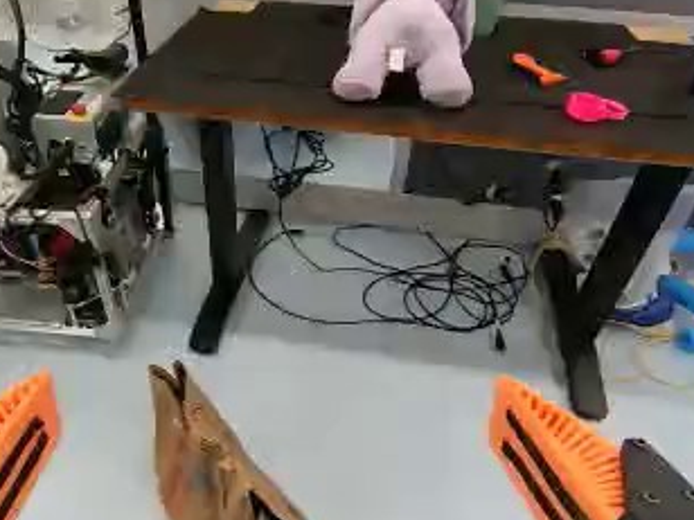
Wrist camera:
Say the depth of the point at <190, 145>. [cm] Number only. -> 162.5
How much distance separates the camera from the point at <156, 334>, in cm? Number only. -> 128.7
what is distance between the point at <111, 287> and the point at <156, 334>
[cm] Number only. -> 23.1
